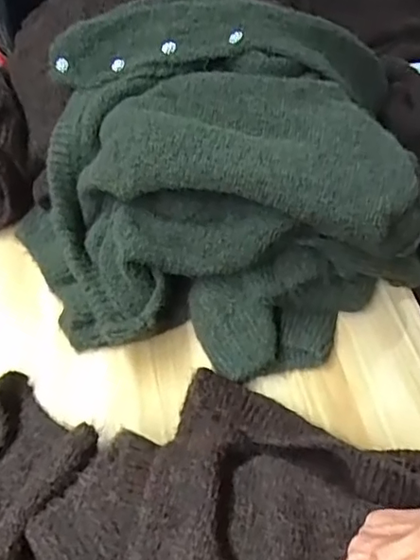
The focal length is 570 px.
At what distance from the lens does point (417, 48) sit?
1.053m

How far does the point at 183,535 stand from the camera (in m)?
0.416

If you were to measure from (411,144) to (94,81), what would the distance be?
393 mm

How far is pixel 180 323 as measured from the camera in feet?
2.013

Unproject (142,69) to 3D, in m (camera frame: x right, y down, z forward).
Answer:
(-0.070, -0.220, 0.591)

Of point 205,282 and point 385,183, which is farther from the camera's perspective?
point 205,282

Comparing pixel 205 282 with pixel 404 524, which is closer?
pixel 404 524

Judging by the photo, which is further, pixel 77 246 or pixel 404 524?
pixel 77 246

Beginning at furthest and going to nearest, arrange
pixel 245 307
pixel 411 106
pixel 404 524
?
pixel 411 106 > pixel 245 307 > pixel 404 524

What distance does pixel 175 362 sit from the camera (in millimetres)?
590

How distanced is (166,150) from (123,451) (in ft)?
0.852

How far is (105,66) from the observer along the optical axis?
2.013 feet

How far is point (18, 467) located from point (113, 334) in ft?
0.460

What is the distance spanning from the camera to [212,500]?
1.405 feet

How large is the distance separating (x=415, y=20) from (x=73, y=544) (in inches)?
40.09

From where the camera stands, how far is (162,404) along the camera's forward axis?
561mm

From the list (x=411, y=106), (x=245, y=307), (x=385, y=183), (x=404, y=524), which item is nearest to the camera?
(x=404, y=524)

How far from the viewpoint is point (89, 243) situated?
0.626 meters

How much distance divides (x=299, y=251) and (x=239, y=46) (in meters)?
0.220

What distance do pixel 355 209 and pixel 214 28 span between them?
0.806 feet

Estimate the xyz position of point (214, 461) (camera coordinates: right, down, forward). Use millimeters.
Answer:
(4, 142, 455)

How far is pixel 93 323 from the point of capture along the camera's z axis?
0.589 m

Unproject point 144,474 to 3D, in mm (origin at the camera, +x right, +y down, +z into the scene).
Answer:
(-51, 151, 453)
